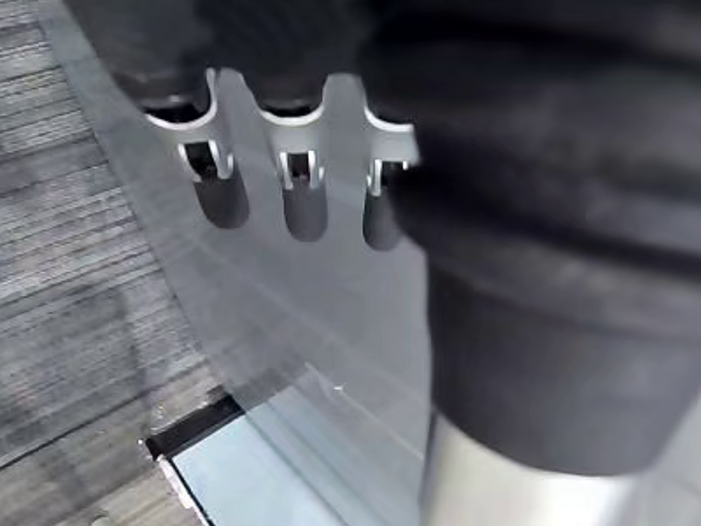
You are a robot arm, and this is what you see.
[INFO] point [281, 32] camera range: 7.2 cm
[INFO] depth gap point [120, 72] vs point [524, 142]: 3.9 cm
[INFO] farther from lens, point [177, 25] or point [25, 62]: point [25, 62]
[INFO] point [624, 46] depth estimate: 4.1 cm
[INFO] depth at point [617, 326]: 4.8 cm
